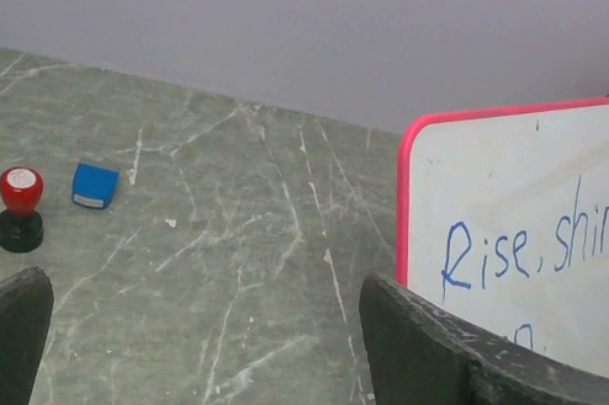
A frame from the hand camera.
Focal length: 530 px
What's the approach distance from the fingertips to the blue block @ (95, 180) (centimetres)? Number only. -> 29.0
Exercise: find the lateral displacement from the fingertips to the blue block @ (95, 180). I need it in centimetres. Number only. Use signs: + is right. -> -13.1
